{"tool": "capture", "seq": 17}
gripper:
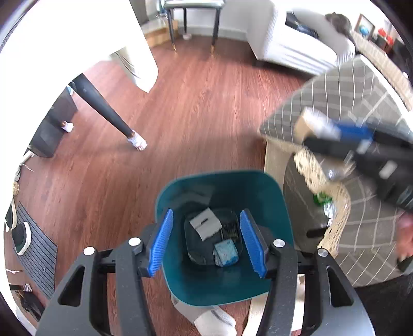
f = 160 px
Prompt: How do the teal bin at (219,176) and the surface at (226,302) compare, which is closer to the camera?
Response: The surface at (226,302).

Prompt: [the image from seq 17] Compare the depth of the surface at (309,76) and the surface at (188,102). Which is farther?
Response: The surface at (309,76).

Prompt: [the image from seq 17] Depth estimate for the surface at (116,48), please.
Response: 7.2 inches.

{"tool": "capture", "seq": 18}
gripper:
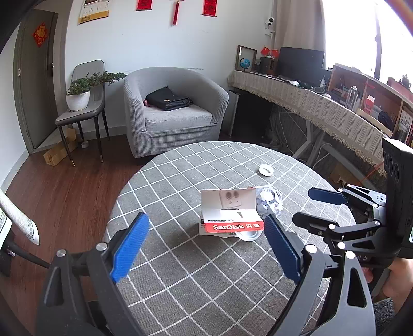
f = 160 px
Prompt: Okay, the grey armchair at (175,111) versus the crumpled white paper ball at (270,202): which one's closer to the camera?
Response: The crumpled white paper ball.

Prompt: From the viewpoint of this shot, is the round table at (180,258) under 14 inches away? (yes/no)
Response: Yes.

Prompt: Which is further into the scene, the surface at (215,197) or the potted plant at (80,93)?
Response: The potted plant at (80,93).

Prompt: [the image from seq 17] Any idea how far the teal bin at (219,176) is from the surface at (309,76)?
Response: 52.9 inches.

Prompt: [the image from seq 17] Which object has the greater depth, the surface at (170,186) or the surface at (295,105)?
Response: The surface at (295,105).

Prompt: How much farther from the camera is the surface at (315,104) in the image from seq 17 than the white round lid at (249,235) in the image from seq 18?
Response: 3.5 inches.

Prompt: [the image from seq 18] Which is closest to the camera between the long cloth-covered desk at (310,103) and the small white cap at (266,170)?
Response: The small white cap.

